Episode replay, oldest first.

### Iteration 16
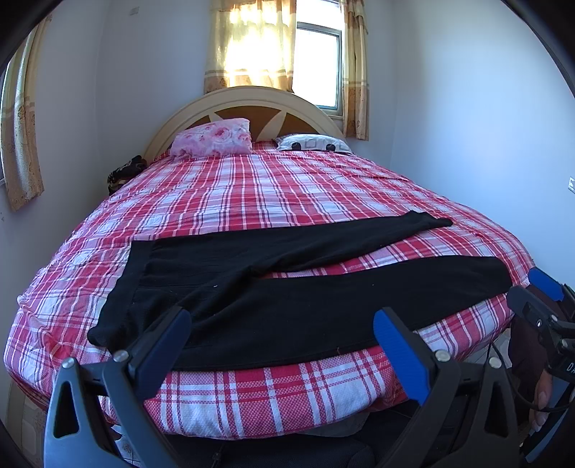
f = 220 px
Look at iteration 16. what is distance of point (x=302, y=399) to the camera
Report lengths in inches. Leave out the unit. 7.7
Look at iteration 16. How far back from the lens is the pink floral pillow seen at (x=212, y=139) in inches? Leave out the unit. 48.9

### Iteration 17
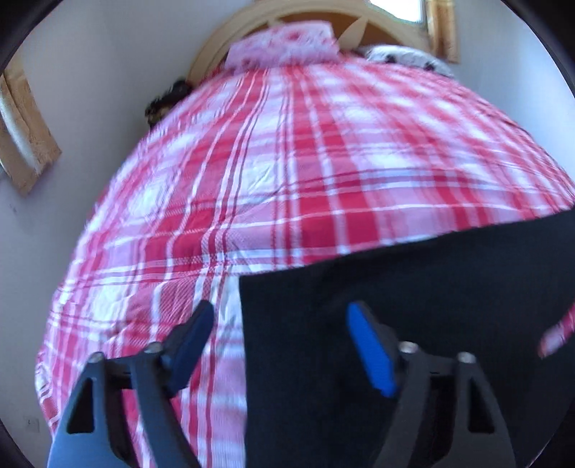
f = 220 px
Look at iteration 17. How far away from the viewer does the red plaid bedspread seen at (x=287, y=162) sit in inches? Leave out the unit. 10.4
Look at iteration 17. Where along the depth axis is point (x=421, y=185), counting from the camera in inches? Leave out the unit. 8.4

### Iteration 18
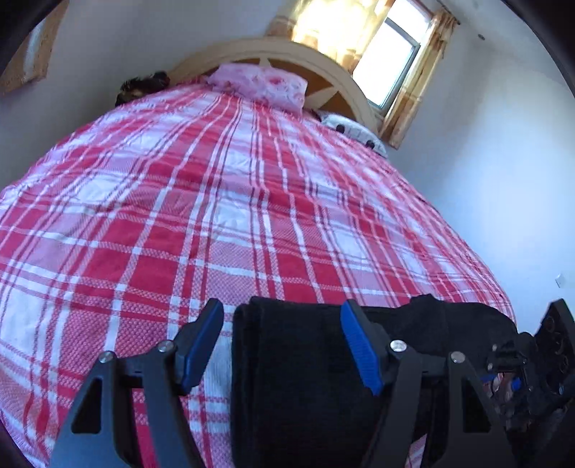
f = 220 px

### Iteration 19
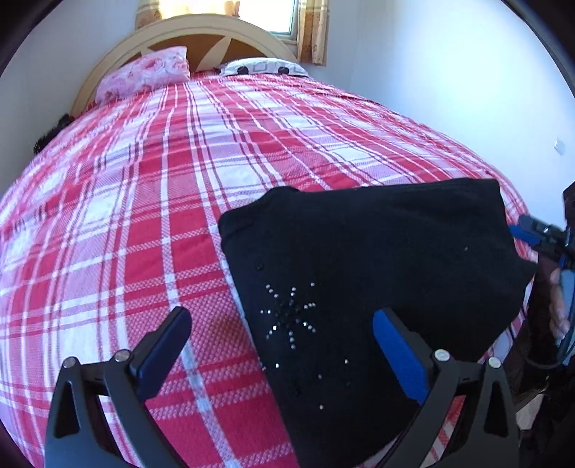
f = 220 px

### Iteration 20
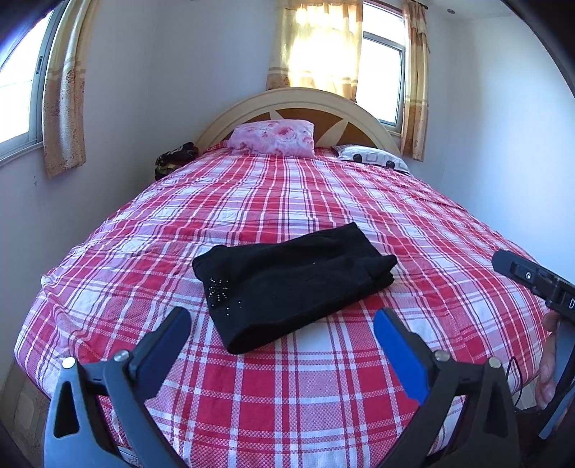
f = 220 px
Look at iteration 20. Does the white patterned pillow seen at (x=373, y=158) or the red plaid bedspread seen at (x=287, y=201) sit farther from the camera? white patterned pillow
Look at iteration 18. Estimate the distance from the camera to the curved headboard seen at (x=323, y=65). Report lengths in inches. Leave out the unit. 48.9
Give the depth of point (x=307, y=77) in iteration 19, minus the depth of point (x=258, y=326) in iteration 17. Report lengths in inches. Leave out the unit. 38.7
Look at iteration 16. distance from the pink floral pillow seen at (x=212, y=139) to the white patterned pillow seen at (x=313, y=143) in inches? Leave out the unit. 29.0
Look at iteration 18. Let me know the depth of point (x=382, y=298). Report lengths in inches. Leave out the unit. 9.6
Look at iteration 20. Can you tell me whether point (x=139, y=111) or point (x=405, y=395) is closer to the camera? point (x=405, y=395)
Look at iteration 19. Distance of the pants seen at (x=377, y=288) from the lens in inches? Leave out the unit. 4.2
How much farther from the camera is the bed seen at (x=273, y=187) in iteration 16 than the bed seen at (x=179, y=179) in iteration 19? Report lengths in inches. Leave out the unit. 21.0
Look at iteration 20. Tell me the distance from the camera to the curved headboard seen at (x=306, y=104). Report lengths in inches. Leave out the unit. 60.2
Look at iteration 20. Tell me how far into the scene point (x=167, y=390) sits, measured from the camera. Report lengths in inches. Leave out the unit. 6.5
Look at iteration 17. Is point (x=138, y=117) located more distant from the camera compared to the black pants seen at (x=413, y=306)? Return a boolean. true
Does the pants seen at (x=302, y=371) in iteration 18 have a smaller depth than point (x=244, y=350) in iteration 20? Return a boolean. true
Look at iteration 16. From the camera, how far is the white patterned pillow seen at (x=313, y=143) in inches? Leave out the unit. 59.8
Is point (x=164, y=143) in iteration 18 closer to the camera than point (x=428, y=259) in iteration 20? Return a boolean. true
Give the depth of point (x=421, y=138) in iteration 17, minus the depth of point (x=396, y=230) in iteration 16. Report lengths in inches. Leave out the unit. -7.2
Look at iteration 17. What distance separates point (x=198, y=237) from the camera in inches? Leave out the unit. 8.3
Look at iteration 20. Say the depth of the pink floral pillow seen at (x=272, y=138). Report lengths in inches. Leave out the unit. 48.8
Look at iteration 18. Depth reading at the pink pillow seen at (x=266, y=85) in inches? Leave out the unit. 37.7
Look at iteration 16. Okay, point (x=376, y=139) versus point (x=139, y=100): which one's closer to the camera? point (x=139, y=100)
